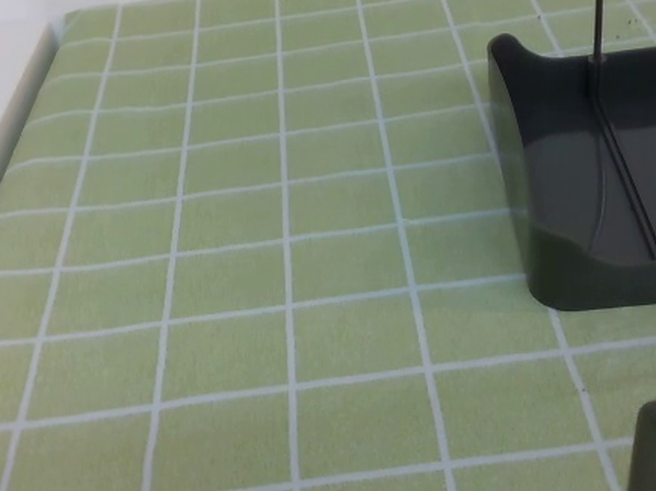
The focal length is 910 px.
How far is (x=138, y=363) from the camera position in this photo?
345 millimetres

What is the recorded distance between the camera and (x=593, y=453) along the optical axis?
0.288m

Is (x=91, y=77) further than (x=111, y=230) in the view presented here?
Yes

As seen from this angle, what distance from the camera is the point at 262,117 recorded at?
464mm

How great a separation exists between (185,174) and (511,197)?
0.155 metres

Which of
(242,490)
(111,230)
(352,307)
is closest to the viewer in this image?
(242,490)

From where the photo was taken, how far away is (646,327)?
0.325 metres

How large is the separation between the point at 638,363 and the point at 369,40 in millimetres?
263

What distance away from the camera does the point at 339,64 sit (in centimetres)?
49.3

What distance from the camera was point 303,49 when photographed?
511mm

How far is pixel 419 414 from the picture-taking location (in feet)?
1.014

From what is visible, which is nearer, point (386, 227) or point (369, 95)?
point (386, 227)

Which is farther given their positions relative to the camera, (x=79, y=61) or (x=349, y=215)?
(x=79, y=61)

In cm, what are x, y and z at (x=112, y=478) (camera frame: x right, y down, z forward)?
(-7.2, 7.7, 30.7)

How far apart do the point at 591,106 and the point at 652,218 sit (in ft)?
0.271

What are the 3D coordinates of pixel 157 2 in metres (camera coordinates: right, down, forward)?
(-0.107, -0.154, 0.578)

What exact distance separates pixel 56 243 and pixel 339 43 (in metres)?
0.198

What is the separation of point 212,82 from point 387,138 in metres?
0.116

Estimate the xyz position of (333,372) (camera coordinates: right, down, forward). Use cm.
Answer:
(0.2, 4.6, 32.8)

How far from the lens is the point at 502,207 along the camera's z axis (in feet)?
1.266

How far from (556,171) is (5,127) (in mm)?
293

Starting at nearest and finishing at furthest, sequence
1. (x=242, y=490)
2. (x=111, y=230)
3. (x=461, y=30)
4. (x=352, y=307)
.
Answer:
(x=242, y=490) < (x=352, y=307) < (x=111, y=230) < (x=461, y=30)

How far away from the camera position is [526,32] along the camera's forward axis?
1.612ft
